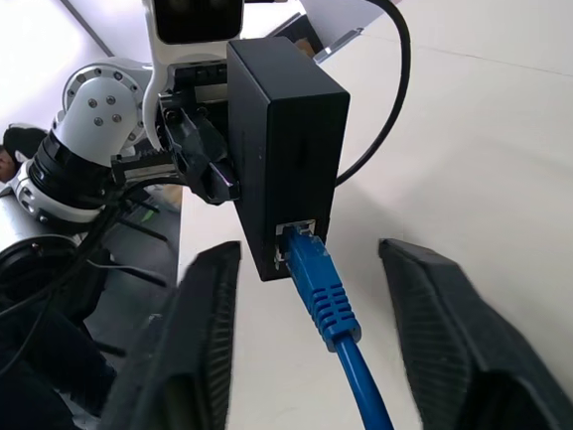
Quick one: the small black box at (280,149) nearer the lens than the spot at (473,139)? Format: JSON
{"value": true}
